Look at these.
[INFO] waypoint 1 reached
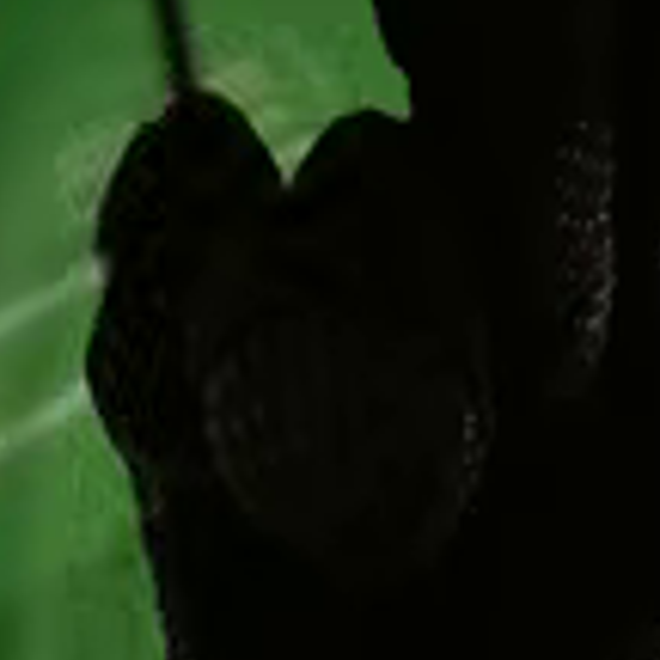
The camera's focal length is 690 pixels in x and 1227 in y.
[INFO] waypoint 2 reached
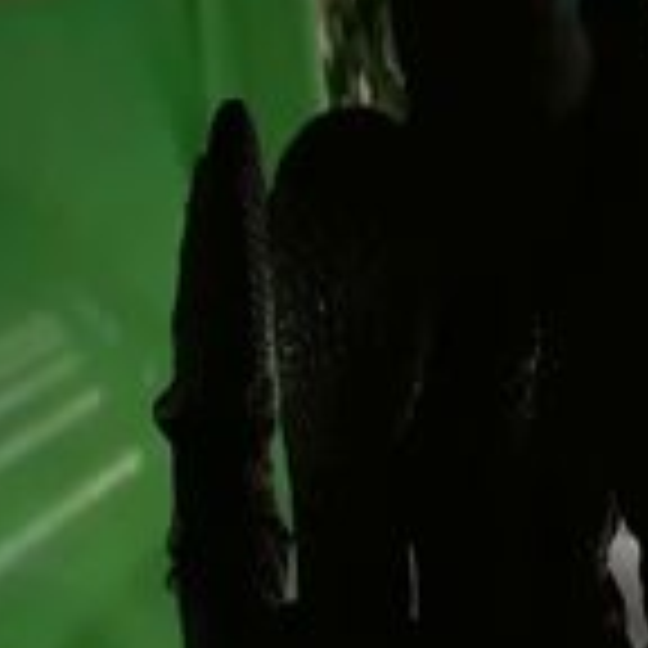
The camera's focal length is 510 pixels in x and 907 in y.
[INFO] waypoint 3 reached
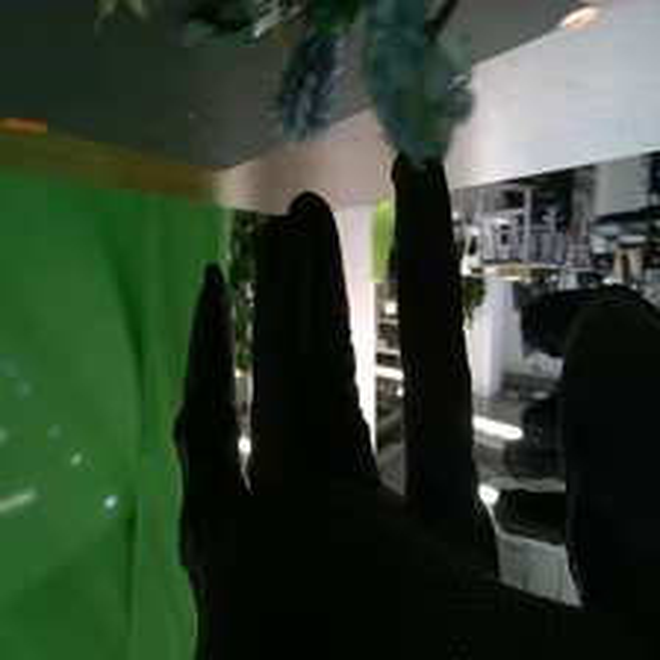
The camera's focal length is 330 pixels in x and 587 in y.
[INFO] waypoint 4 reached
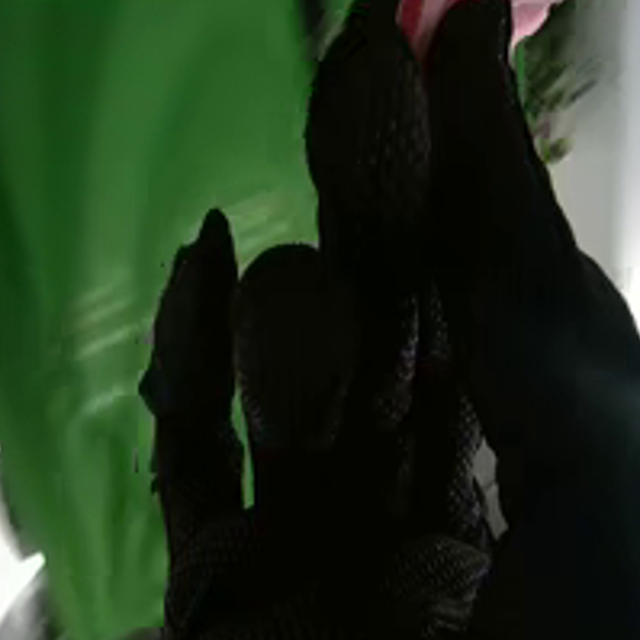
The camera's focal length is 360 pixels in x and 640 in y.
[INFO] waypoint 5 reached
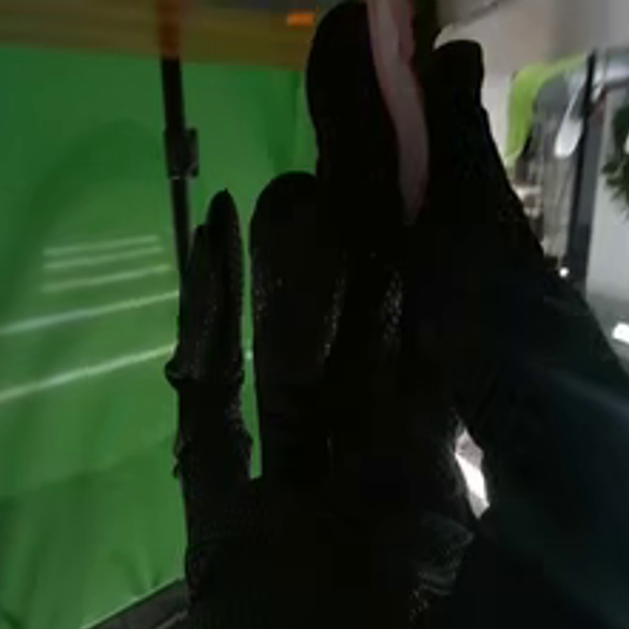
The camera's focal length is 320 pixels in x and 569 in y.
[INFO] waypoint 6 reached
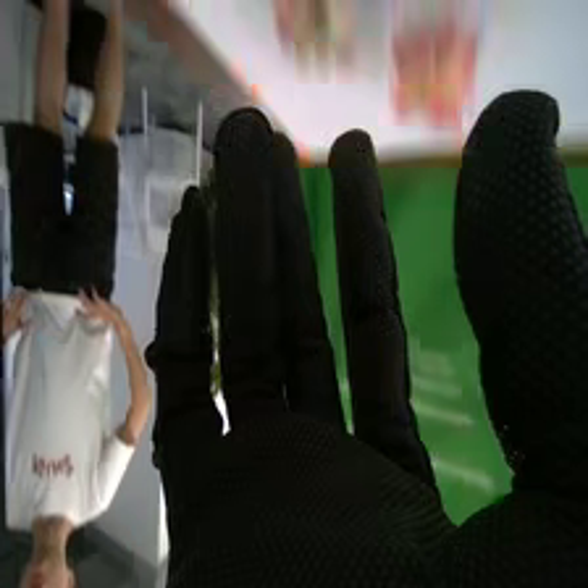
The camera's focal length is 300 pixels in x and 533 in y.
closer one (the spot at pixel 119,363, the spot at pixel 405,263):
The spot at pixel 405,263
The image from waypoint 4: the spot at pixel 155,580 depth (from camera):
1.37 m
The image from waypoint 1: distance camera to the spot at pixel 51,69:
1.23 m
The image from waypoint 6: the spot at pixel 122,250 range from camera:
2.67 m
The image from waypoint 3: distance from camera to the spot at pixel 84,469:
1.08 m
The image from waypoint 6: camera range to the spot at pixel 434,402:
1.09 m
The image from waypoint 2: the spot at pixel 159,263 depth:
1.28 m
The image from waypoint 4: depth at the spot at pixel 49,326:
1.14 m
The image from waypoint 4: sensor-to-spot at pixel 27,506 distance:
1.20 m
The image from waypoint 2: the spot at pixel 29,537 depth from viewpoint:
1.18 m
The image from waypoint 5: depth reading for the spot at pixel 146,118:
1.08 m
